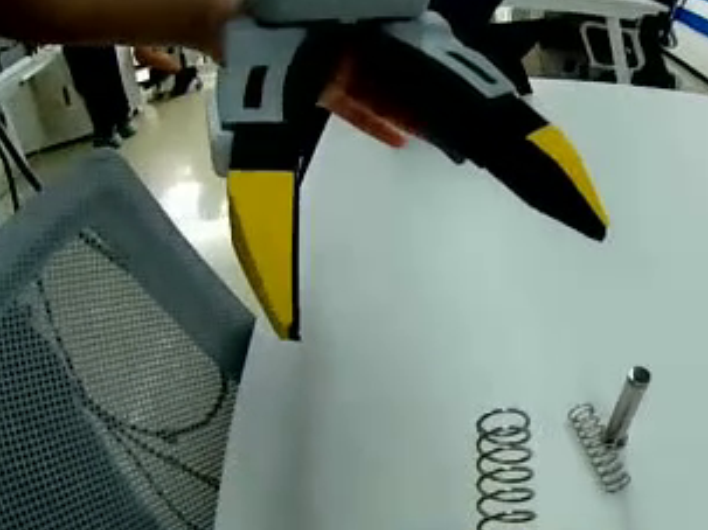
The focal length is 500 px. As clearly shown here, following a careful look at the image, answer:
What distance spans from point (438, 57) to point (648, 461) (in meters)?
0.233

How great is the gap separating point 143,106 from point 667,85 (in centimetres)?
366.5

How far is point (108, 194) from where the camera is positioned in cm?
28.1

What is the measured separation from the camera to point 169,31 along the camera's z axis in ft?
0.779

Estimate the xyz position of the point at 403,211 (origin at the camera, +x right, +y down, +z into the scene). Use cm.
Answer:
(4.3, -4.8, 43.9)

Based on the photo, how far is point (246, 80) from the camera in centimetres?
16.7

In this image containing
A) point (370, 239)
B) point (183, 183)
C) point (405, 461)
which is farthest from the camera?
point (183, 183)

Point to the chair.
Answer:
[57,433]

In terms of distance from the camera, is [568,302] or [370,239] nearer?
[568,302]

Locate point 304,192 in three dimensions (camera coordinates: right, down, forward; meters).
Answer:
(-0.051, -0.071, 0.490)

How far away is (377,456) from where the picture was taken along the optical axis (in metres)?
0.254

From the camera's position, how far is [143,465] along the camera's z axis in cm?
26.1

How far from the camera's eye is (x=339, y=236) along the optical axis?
1.379ft

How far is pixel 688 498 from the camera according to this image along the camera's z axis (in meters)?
0.193

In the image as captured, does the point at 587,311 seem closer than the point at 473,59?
No

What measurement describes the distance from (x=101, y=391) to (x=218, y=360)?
0.324ft

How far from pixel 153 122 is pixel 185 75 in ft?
1.880

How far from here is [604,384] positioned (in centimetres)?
26.3
